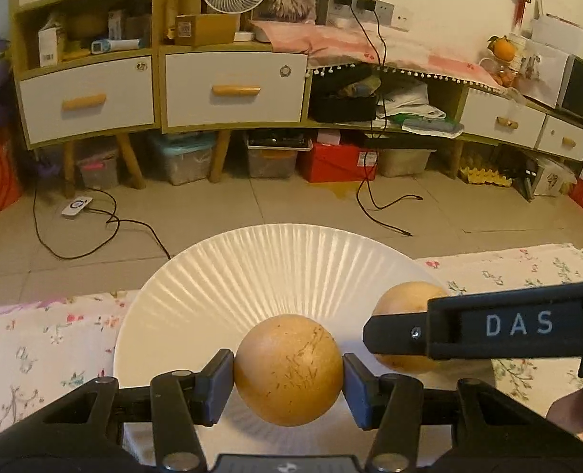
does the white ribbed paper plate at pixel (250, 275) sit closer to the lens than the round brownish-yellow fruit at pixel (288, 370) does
no
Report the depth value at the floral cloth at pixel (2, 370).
~16.6 cm
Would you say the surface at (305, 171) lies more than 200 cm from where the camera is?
no
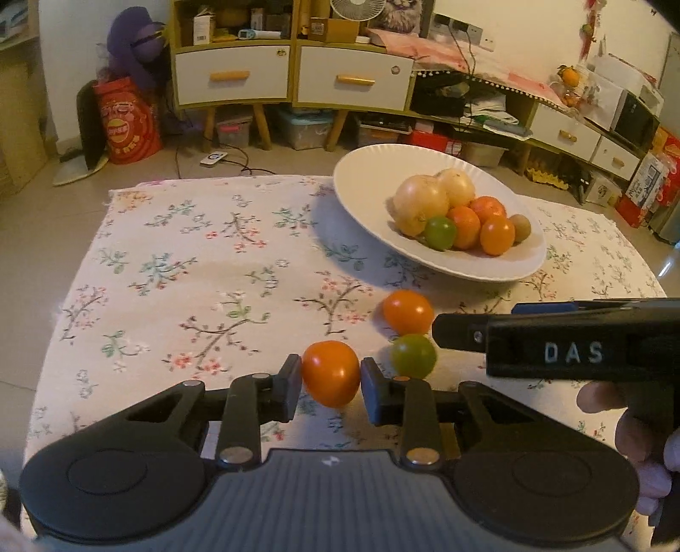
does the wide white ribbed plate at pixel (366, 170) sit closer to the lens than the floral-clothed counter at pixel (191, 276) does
no
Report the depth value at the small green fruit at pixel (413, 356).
~18.1 cm
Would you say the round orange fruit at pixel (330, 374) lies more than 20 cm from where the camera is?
no
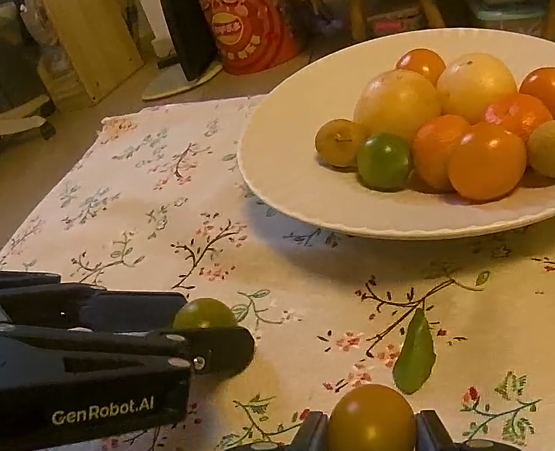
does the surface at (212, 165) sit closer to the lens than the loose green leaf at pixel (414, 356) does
no
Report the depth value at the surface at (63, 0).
~150.3 cm
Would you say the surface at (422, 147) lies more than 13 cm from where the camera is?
yes
